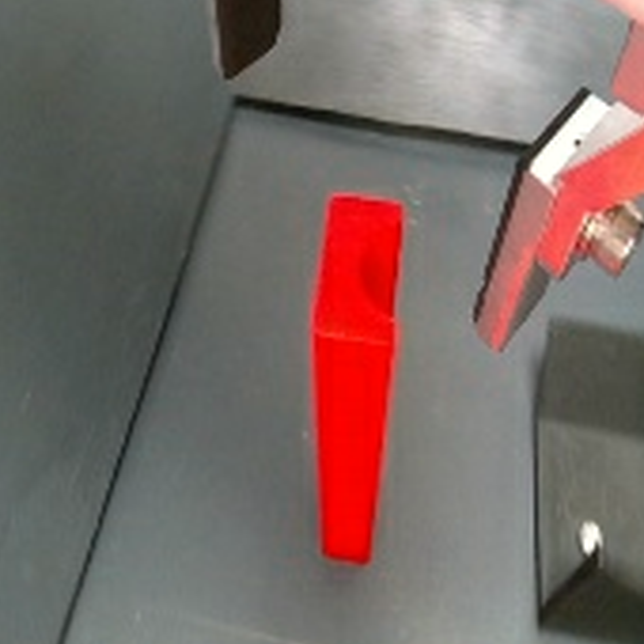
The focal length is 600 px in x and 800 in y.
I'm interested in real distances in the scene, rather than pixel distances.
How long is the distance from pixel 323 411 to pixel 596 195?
0.106m

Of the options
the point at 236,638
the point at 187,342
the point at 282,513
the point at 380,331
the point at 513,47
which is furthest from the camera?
the point at 513,47

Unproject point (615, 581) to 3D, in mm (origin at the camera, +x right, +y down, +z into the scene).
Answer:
(107, 71, 218)

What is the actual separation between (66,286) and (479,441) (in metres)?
0.217

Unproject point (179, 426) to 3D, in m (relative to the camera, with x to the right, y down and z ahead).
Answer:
(-0.075, 0.041, 0.315)

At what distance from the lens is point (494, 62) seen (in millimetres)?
378

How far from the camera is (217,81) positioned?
39.5cm

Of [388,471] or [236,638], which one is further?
[388,471]

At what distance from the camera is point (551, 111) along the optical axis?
1.241ft

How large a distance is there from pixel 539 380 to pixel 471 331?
4.5 cm

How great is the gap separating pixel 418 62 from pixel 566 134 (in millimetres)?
289

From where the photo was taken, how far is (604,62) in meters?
0.368

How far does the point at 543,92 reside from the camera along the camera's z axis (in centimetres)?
37.7

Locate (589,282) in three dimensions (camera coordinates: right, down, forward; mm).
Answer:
(159, -18, 351)

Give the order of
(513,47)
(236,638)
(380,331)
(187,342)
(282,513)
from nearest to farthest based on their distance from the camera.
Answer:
(380,331) → (236,638) → (282,513) → (187,342) → (513,47)

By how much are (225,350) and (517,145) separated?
0.217 meters

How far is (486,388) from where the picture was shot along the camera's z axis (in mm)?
323

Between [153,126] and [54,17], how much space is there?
0.222 feet

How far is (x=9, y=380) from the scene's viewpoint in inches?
10.44

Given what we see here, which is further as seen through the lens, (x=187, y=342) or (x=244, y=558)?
(x=187, y=342)

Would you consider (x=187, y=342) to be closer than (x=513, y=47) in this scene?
Yes

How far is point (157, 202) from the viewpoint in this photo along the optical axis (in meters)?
0.342

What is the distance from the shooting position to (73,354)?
0.290 metres
